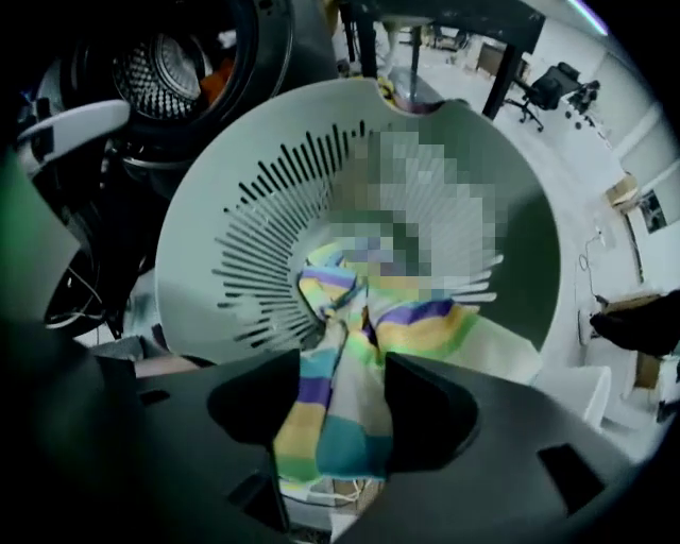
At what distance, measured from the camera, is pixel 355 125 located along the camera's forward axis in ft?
0.64

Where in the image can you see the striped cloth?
(324, 425)

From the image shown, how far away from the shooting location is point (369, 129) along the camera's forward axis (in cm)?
19.5

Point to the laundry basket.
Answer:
[230, 213]
